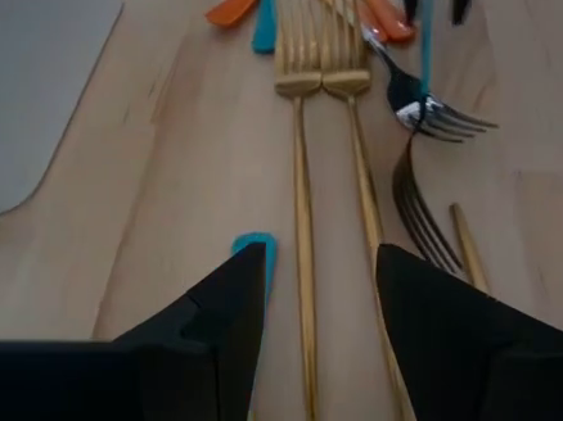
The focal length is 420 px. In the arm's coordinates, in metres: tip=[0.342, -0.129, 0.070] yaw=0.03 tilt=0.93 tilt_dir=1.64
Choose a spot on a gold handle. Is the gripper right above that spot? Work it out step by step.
Gold handle: pixel (302, 172)
Going straight down, the gripper lands at: (326, 336)
Error right in the picture: about -0.009 m
Error up in the picture: about 0.078 m
Picture right, in the arm's axes = (cos(yaw), sin(yaw)) = (cos(0.03), sin(0.03)) = (1.000, 0.030)
Picture up, in the arm's axes = (-sin(yaw), cos(yaw)) = (-0.030, 1.000)
Move = error right * picture right + error up * picture up = -0.009 * (1.000, 0.030) + 0.078 * (-0.030, 1.000) = (-0.011, 0.078) m
Target = tip + move = (0.342, -0.129) + (-0.011, 0.078) = (0.331, -0.051) m
Length of the move = sqrt((-0.011)^2 + 0.078^2) = 0.079 m
Lined up (within 0.02 m)? 0.079 >= 0.02, so no
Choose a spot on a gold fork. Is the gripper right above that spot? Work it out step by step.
Gold fork: pixel (296, 42)
Going straight down, the gripper lands at: (326, 336)
Error right in the picture: about -0.010 m
Error up in the picture: about 0.170 m
Picture right, in the arm's axes = (cos(yaw), sin(yaw)) = (cos(0.03), sin(0.03)) = (1.000, 0.030)
Picture up, in the arm's axes = (-sin(yaw), cos(yaw)) = (-0.030, 1.000)
Move = error right * picture right + error up * picture up = -0.010 * (1.000, 0.030) + 0.170 * (-0.030, 1.000) = (-0.015, 0.170) m
Target = tip + move = (0.342, -0.129) + (-0.015, 0.170) = (0.327, 0.041) m
Length of the move = sqrt((-0.015)^2 + 0.170^2) = 0.171 m
Lined up (within 0.02 m)? 0.171 >= 0.02, so no
